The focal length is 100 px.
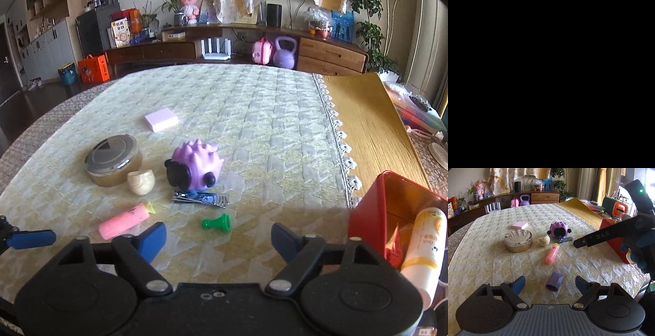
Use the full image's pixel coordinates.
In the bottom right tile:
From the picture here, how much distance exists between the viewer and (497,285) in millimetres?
153

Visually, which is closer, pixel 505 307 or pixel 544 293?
pixel 505 307

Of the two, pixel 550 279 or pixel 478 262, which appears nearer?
pixel 550 279

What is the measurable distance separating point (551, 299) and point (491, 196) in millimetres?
1927

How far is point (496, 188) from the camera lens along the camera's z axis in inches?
49.23

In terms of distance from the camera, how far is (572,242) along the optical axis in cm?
27.0

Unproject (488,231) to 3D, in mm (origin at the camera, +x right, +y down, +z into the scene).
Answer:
(-228, -85, 298)

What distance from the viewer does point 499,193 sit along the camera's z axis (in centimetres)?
135.3

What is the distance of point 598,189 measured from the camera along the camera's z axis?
49.17 inches

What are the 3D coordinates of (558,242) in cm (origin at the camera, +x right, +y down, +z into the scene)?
(2.0, -3.0, 26.5)

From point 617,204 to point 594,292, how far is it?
73.2 centimetres

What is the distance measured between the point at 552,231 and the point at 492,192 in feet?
5.951

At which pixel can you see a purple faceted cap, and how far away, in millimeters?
(554, 281), 154 millimeters

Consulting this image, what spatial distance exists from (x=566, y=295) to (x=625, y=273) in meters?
0.173

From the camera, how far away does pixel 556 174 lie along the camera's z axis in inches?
51.83

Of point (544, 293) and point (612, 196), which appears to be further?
point (612, 196)

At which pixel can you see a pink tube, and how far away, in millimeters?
(552, 254), 207 millimeters

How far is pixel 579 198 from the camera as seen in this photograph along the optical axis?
1.602 m

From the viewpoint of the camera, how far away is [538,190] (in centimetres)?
145.4
